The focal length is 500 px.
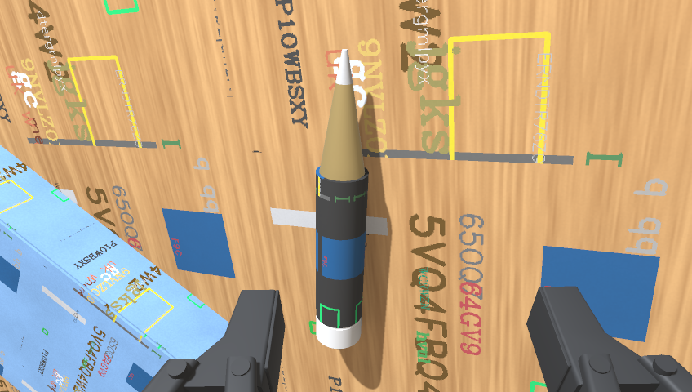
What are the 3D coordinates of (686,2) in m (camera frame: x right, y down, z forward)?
(0.085, -0.048, 0.123)

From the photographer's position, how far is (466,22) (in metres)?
0.144

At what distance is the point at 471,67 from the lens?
149mm

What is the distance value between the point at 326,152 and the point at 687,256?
0.373 ft

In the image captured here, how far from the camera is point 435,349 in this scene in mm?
197

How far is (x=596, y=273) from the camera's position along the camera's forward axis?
160 mm

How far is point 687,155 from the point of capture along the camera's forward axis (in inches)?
5.38

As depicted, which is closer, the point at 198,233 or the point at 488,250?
the point at 488,250

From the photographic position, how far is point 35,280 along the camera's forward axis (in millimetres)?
228

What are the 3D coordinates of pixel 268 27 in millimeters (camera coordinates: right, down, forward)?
(-26, -57, 168)

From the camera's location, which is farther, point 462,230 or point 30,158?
point 30,158

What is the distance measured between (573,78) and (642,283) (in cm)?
6.9

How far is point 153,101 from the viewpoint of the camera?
201 millimetres

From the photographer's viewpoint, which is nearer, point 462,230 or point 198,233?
point 462,230

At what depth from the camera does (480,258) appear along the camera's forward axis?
0.569ft

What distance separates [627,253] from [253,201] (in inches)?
5.32

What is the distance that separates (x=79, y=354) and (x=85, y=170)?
0.089 m
